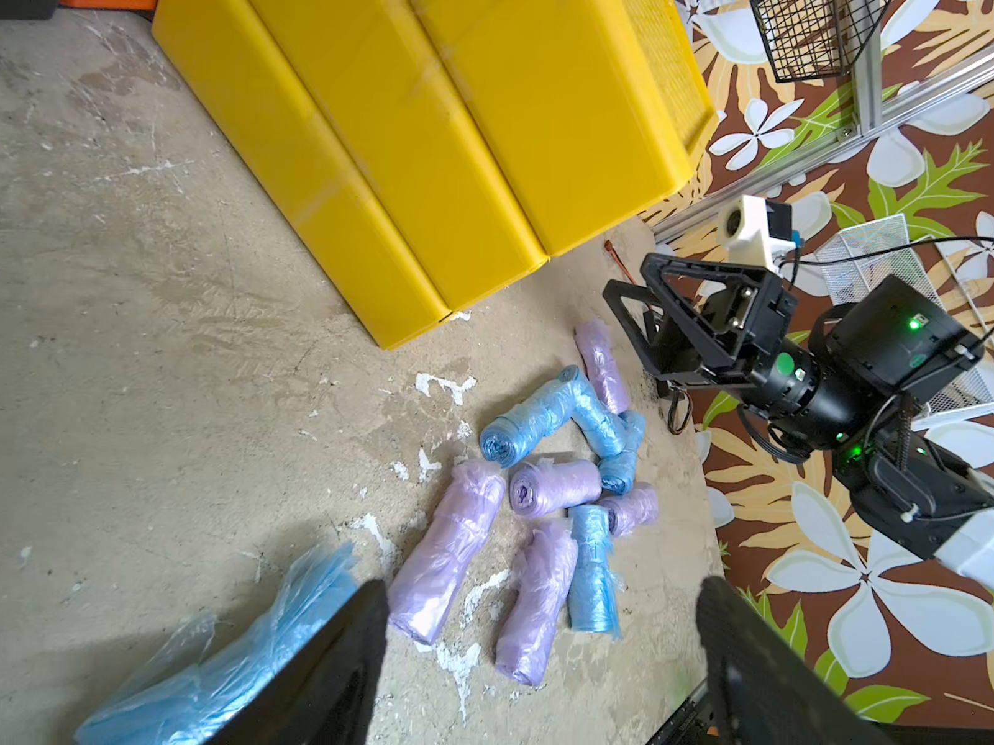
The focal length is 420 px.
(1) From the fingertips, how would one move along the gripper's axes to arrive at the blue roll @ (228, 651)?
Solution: Left by 5.2 in, down by 3.4 in and forward by 1.6 in
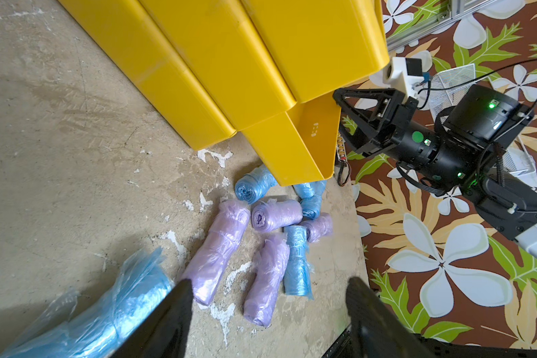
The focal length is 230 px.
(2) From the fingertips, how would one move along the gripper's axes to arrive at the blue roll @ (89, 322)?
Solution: Left by 4.8 in, down by 2.8 in and forward by 1.1 in
